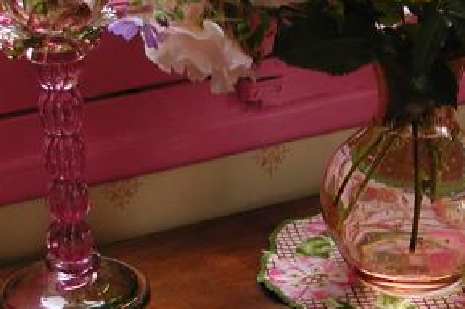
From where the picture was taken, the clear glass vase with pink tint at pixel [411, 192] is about 1.22m away.
